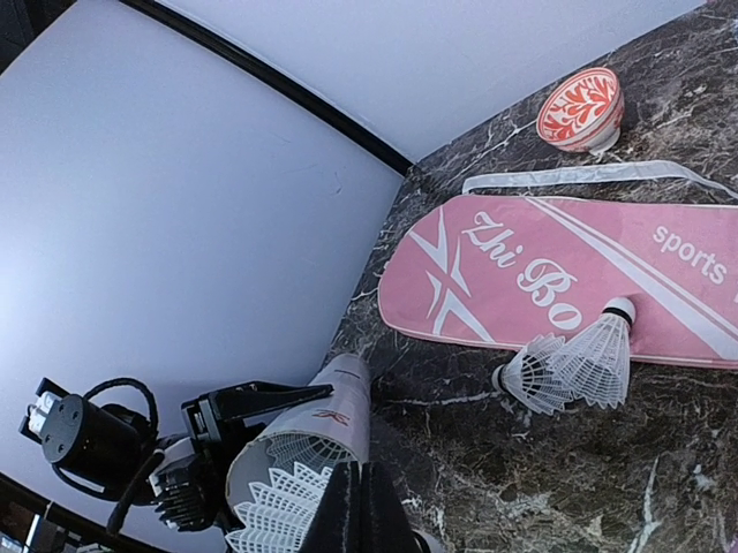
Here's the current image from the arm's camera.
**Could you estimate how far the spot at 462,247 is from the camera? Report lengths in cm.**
I'd say 51.5 cm.

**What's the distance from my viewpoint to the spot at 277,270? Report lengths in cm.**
I'd estimate 76.8 cm.

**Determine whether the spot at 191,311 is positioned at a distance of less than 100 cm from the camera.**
Yes.

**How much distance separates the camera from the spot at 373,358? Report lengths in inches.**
Depth: 23.0 in.

